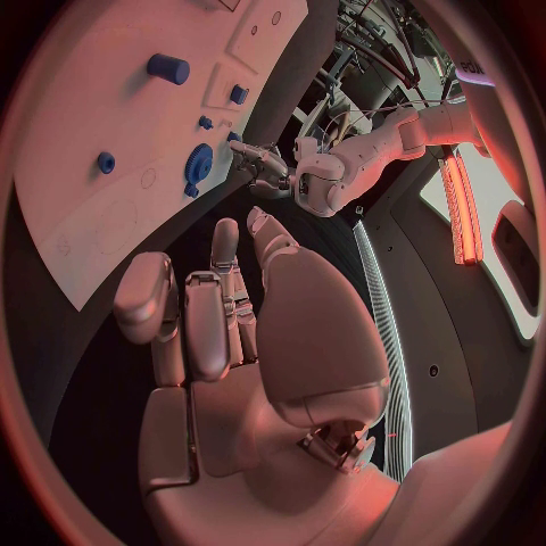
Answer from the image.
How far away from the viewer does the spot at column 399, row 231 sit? 169.5 centimeters or so.
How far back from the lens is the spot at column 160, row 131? 11.7 centimeters.
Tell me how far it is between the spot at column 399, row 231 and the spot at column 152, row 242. They're about 259.0 centimeters apart.
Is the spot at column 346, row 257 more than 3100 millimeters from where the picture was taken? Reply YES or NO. NO
